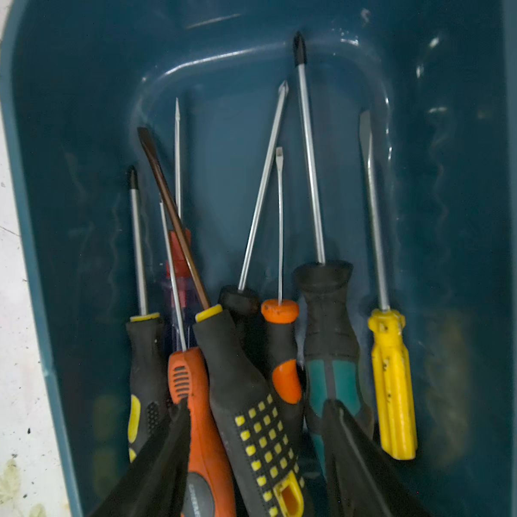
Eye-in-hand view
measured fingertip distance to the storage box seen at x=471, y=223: 0.10 meters
